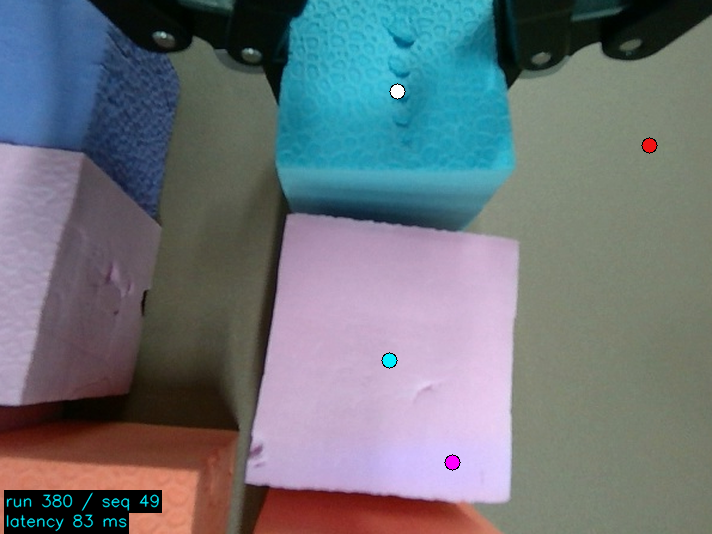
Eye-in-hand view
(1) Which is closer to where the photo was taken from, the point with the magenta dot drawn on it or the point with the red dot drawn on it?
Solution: The point with the magenta dot drawn on it
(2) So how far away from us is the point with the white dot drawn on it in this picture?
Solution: 4.6 inches
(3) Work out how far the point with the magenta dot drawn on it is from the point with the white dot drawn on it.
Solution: 3.5 inches
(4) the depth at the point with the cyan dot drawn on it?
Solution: 4.2 inches
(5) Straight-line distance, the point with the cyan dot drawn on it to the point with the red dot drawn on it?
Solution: 6.4 inches
